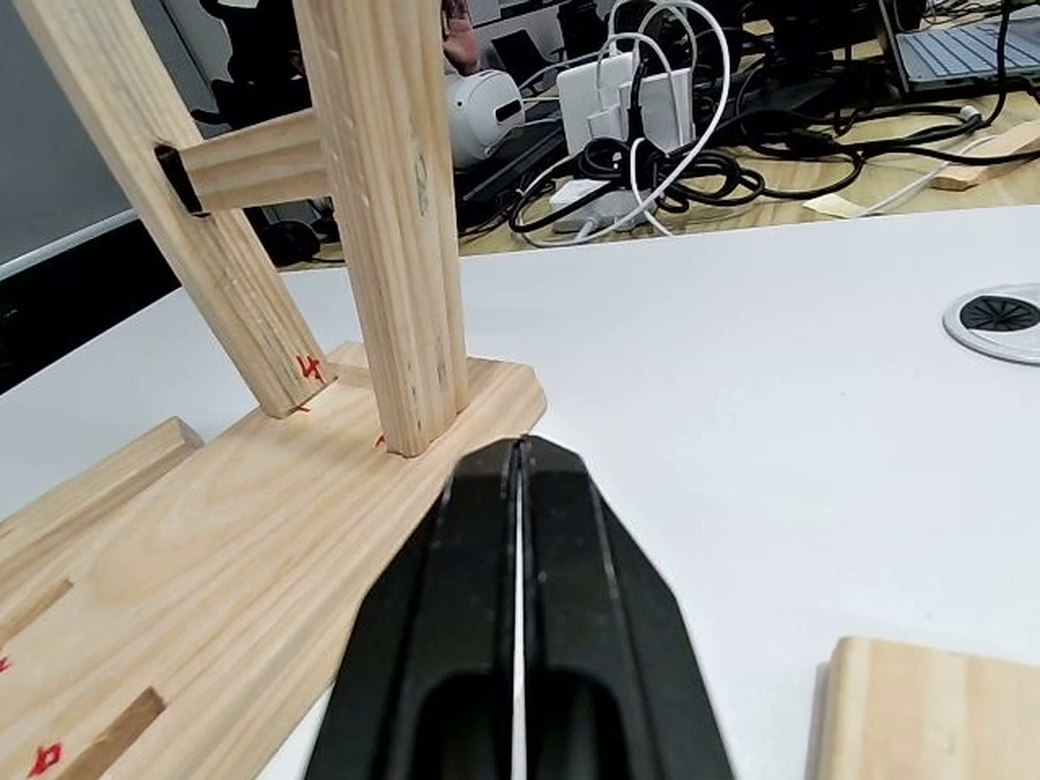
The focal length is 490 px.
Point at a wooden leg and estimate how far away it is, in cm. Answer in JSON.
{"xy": [369, 49], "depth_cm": 12.0}
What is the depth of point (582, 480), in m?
0.081
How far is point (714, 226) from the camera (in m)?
0.370
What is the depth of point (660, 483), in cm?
18.3
